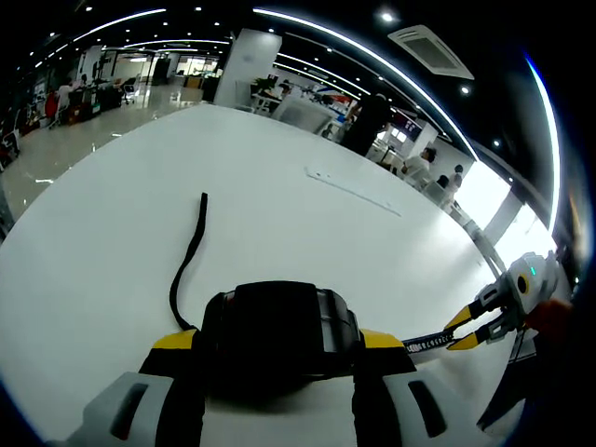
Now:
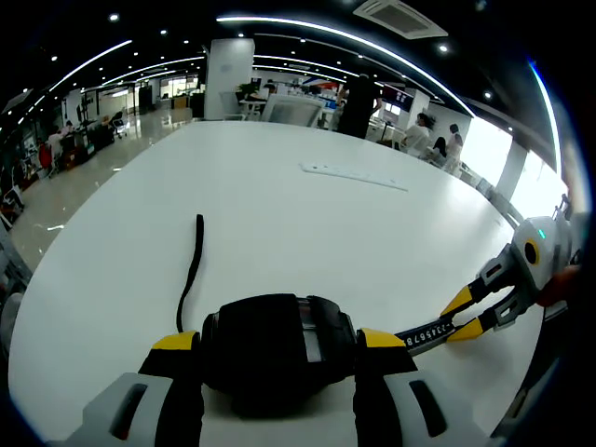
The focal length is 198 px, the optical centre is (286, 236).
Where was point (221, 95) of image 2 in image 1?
[236, 84]
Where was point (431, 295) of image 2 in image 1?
[410, 313]
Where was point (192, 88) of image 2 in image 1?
[208, 70]
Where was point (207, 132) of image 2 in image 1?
[217, 117]
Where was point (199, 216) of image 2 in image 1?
[204, 194]
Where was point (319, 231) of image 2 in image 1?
[317, 235]
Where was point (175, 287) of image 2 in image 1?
[171, 259]
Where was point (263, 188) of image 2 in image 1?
[268, 183]
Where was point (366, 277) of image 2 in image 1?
[355, 285]
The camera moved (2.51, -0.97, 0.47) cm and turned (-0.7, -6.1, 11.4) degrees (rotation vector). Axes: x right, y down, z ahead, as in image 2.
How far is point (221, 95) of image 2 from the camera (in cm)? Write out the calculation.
Same point in image 1: (236, 84)
Lens distortion: too large to triangulate
Depth by eye ≈ 369.7 cm
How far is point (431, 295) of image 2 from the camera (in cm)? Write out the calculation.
Same point in image 1: (410, 313)
Lens distortion: too large to triangulate
Depth by eye ≈ 19.1 cm
